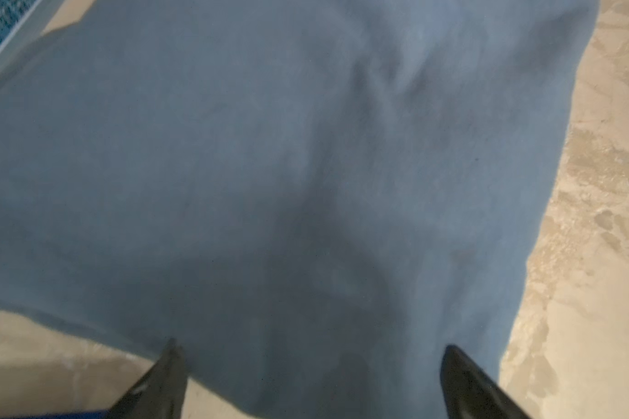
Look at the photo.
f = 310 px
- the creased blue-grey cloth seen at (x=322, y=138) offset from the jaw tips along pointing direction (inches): 2
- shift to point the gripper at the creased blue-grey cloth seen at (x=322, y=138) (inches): right 0, then up 2
